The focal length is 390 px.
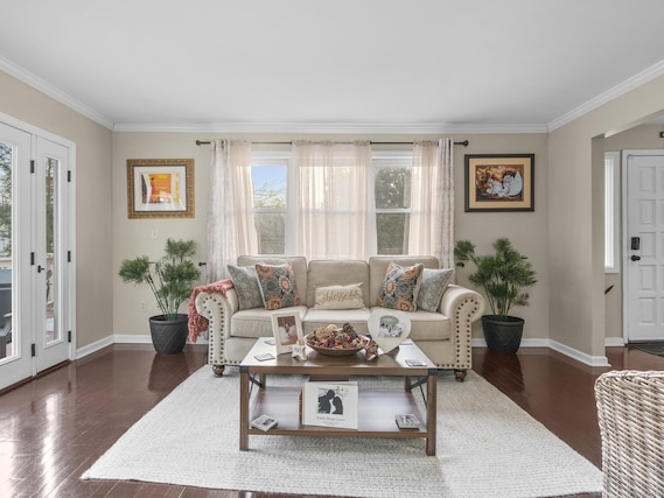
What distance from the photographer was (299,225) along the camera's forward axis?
14.4 ft

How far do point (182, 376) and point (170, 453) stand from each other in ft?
4.40

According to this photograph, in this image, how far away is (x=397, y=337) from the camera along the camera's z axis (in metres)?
2.37

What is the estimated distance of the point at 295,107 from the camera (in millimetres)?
3888

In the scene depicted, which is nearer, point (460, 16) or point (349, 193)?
point (460, 16)

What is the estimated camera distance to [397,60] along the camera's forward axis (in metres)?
2.91

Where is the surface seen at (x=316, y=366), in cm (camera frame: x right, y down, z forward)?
(-8, 63, 211)

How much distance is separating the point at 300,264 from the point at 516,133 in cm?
287

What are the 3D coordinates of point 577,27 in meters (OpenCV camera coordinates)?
(1.53, -1.38, 2.50)

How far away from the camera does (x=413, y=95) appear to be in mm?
3584

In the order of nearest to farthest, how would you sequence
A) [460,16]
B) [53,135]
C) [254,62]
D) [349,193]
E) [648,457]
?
[648,457], [460,16], [254,62], [53,135], [349,193]

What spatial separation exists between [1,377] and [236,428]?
6.58ft

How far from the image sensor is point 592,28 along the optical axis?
251 centimetres

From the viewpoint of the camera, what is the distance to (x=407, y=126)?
445 cm

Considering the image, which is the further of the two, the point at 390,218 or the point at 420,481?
the point at 390,218

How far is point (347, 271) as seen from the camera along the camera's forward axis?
13.3ft

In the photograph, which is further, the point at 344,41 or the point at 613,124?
the point at 613,124

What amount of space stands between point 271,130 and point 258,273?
68.4 inches

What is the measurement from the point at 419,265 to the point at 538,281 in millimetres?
1716

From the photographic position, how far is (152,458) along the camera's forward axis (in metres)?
2.03

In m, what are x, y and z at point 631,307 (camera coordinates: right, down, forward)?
(3.41, 0.67, 4.58)

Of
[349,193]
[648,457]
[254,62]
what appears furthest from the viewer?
[349,193]

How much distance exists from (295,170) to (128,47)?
204cm
